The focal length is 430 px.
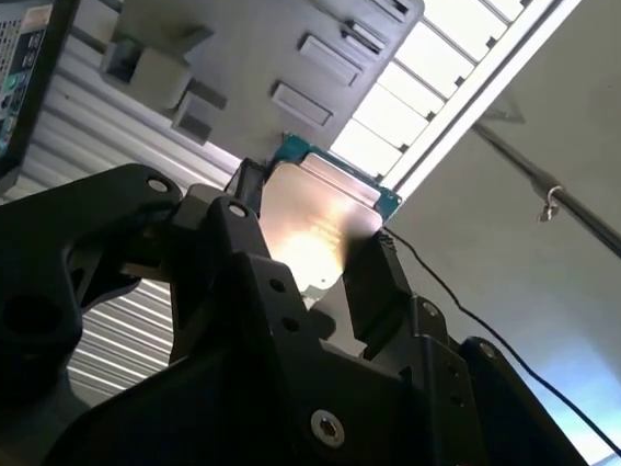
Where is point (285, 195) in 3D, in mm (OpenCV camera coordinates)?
(-8, -12, 138)

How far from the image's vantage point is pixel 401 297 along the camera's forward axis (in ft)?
0.414

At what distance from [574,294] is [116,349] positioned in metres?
1.671

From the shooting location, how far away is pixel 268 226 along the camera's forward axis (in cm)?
14.4

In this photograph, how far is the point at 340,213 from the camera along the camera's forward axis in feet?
0.468

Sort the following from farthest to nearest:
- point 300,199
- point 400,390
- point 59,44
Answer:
point 59,44 → point 300,199 → point 400,390

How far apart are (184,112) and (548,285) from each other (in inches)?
64.54

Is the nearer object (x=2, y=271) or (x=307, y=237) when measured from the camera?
(x=2, y=271)

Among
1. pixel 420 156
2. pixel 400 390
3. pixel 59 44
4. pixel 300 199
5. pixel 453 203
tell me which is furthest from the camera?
pixel 453 203

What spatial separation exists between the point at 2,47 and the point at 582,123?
4.768 ft

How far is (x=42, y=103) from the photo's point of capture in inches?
15.24

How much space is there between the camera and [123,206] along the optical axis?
0.091 metres

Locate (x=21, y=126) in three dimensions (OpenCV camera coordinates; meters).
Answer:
(-0.268, -0.098, 0.391)

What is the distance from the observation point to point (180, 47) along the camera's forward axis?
0.293m

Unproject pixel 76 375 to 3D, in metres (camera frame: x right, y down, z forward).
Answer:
(-0.331, 0.201, 0.600)

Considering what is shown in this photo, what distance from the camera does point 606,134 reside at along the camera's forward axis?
1326 millimetres

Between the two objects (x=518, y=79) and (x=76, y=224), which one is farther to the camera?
(x=518, y=79)

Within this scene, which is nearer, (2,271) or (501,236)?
(2,271)

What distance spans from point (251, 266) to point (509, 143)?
141.9 cm

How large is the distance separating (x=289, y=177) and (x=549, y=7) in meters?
0.368

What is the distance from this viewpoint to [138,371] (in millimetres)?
601

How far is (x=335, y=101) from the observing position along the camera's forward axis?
15.90 inches

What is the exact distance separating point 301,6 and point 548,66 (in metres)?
1.116
